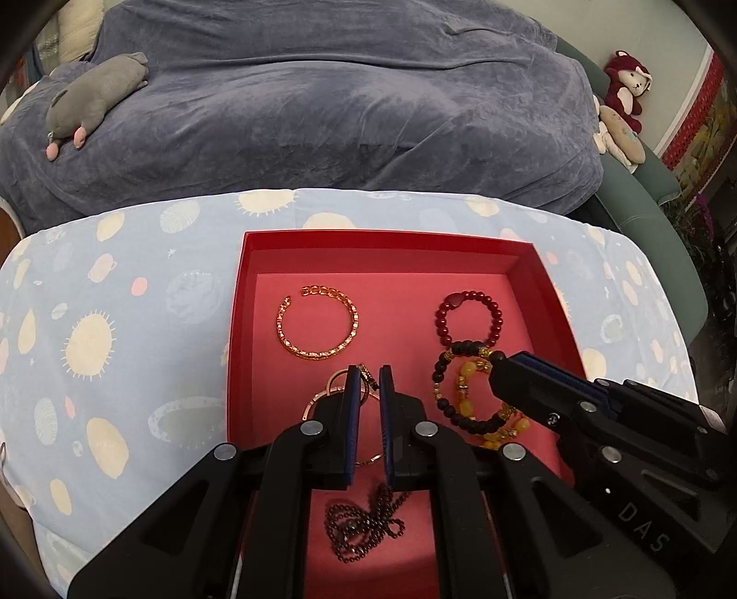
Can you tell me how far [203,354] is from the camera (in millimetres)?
176

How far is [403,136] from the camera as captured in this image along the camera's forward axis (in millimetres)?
610

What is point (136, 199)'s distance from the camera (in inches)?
20.96

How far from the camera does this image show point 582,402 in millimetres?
75

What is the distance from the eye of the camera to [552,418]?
0.081 m

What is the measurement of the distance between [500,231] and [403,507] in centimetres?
29.3

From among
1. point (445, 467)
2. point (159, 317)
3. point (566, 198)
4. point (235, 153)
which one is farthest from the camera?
point (566, 198)

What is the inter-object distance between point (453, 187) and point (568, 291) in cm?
58.5

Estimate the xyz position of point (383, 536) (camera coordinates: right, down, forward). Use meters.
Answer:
(0.009, 0.149, 0.132)

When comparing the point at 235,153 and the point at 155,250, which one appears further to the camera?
the point at 235,153

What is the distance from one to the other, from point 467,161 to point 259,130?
548 millimetres

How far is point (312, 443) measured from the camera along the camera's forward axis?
0.238 feet

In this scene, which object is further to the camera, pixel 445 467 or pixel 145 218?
pixel 145 218

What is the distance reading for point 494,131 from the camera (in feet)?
2.115

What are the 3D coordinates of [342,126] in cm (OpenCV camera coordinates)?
(-6.1, -39.8, 56.8)

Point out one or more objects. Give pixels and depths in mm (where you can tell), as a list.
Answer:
- grey plush toy [92,101]
- black bead bracelet [438,373]
- dark ball-chain necklace [364,525]
- gold chain bangle [318,322]
- red box [543,272]: 211 mm
- dark red bead bracelet [470,318]

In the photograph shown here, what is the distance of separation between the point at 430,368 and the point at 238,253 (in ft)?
0.602

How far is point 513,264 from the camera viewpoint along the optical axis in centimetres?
24.7
